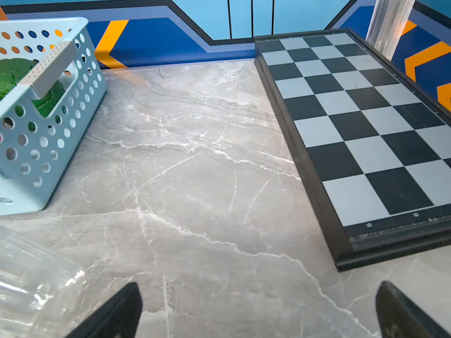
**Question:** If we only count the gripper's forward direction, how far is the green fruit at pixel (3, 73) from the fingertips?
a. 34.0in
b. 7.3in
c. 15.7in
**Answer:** b.

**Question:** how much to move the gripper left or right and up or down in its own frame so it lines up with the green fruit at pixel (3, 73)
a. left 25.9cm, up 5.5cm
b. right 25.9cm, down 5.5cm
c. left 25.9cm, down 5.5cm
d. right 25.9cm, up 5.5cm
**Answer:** a.

